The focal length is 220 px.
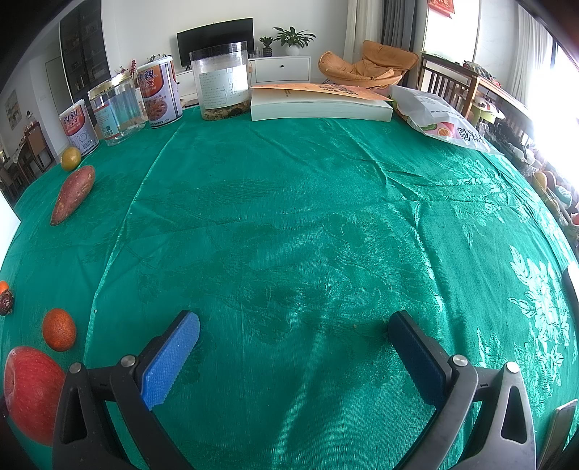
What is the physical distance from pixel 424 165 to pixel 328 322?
191 mm

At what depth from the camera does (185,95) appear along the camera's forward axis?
1.718 meters

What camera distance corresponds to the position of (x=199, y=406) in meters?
0.076

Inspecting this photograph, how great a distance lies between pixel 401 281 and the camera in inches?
4.50

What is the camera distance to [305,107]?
0.236 metres

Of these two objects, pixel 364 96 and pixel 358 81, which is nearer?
pixel 364 96

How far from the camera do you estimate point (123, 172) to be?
19.0cm

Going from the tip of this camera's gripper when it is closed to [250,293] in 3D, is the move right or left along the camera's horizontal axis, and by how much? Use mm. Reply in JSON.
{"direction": "left", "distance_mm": 23}

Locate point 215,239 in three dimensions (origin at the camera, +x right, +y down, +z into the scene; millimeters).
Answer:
(-48, -4, 132)

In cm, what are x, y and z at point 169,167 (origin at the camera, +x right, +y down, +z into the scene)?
(-12.1, -7.8, 18.5)

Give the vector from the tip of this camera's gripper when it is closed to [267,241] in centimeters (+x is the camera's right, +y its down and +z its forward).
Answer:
(-1.6, -3.9, 0.2)

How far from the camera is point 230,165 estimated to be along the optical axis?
0.181 metres

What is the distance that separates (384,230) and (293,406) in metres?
0.116

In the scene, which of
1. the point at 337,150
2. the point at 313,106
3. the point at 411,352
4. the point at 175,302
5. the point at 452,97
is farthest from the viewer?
the point at 452,97

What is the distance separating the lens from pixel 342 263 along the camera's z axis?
122mm

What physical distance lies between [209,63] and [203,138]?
0.108m

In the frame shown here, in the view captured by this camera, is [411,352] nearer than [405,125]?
Yes

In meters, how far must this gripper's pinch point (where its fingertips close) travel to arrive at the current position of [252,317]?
0.033

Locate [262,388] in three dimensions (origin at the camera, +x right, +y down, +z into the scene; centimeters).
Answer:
(-1.3, 6.3, 8.4)

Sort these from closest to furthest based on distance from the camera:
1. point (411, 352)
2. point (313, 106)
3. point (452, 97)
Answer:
point (411, 352) < point (313, 106) < point (452, 97)

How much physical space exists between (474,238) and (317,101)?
9.00 inches

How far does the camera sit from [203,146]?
0.206 meters

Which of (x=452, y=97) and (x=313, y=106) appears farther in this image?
(x=452, y=97)

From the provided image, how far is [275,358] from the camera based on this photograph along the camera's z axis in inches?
3.63

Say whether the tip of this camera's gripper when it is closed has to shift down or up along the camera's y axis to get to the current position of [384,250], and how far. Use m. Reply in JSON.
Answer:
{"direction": "up", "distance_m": 0.034}

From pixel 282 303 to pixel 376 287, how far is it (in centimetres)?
5.1

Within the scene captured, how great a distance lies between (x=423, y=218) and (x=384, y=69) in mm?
1754
